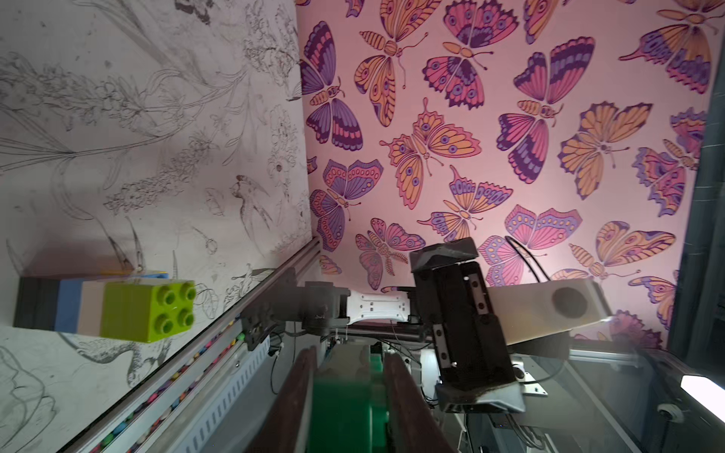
**Question:** Which is closer to the camera if you compare point (131,59) and point (475,57)?
**Answer:** point (131,59)

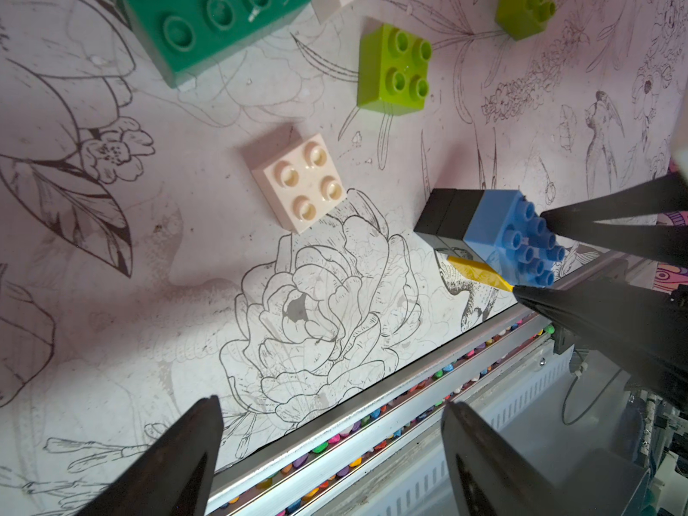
**Question:** Which is closer to the camera if you compare point (364,110) and point (216,410)?
**Answer:** point (216,410)

